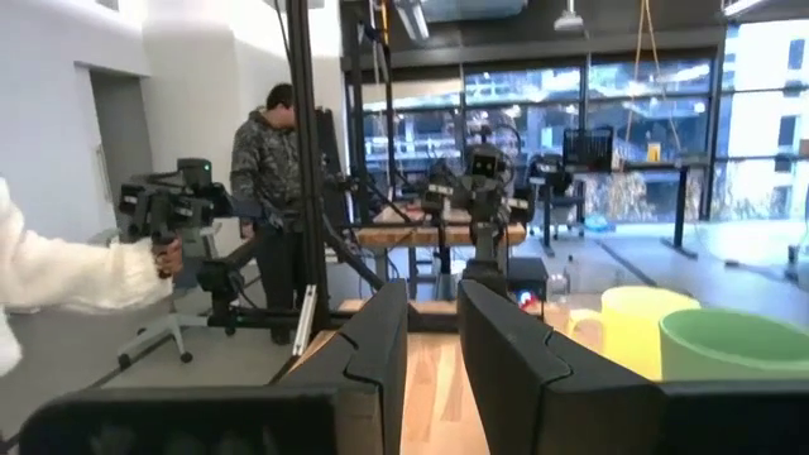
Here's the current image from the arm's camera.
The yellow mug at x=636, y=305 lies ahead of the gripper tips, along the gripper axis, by 9.9 inches.
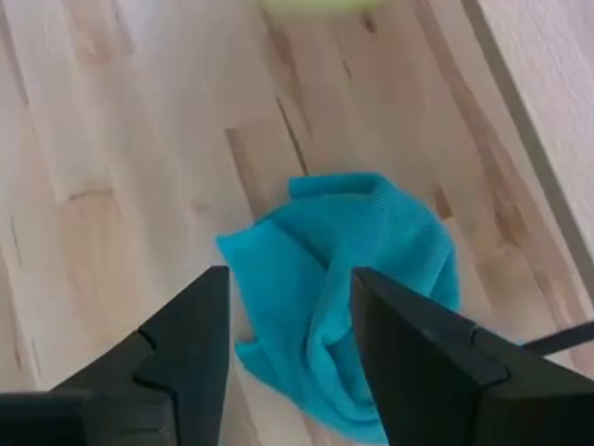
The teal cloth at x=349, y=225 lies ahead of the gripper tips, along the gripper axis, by 6.4 inches.
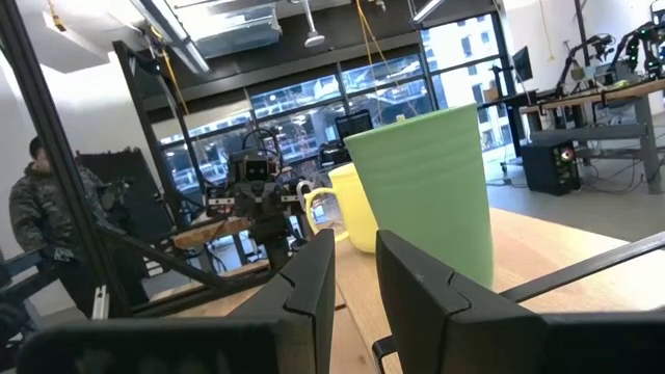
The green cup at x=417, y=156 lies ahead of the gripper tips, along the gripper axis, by 3.2 inches.
